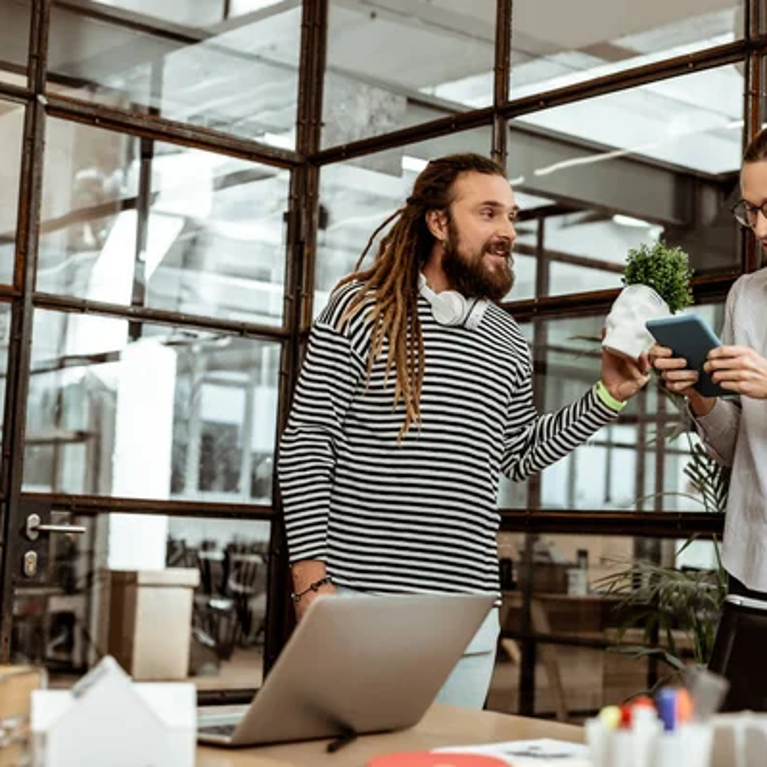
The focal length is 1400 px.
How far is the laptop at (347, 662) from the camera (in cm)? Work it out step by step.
Edges: (199, 740), (493, 598)
Real size ≈ 37.2 cm
Size in pixels = sqrt((493 - 199)^2 + (740 - 598)^2) = 326 px
Distance from the camera = focal length * real size / size in pixels = 1400 * 37.2 / 326 = 159.8 cm
